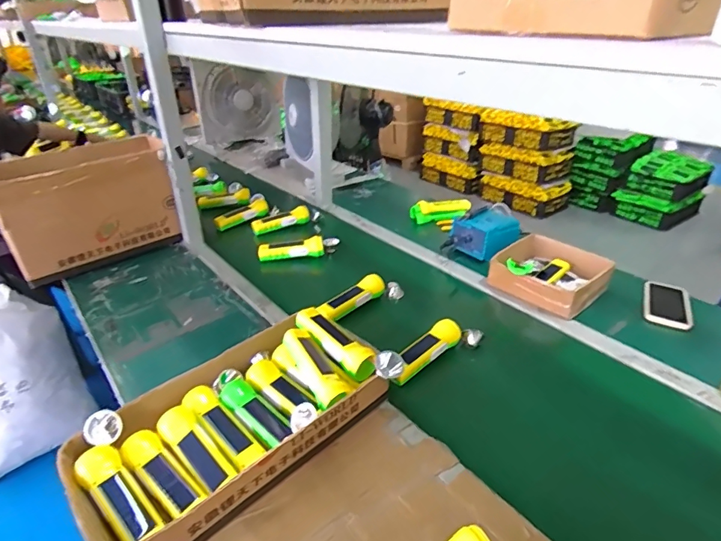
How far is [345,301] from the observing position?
927mm

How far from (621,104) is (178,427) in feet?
2.088

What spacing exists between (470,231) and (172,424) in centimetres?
79.2

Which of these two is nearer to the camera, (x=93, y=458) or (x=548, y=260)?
(x=93, y=458)

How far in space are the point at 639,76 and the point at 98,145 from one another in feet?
3.871

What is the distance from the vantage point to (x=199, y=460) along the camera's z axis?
59.8 cm

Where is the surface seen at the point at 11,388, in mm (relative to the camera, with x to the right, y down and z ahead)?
(-1023, 346, 1320)

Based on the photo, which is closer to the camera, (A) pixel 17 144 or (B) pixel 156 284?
(B) pixel 156 284

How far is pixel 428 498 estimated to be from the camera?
0.588 metres

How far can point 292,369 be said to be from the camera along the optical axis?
0.733m

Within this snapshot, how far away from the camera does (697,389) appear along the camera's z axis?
0.751 m

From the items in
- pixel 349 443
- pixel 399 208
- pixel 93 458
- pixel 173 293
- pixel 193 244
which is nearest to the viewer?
pixel 93 458

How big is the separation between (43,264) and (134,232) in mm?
203

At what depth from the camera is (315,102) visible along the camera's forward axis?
1349 millimetres

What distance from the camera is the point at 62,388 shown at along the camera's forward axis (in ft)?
4.738

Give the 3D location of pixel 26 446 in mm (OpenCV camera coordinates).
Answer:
(-1017, 536, 1373)

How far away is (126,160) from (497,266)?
0.891 metres

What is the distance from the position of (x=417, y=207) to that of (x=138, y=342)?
820mm

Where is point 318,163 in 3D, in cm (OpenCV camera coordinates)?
(-14.3, -36.2, 152.1)

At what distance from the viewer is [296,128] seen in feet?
5.138

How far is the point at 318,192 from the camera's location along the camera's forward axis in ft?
4.952

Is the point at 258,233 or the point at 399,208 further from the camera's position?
the point at 399,208

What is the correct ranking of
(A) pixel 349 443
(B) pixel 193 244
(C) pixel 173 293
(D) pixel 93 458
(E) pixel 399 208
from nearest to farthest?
(D) pixel 93 458, (A) pixel 349 443, (C) pixel 173 293, (B) pixel 193 244, (E) pixel 399 208
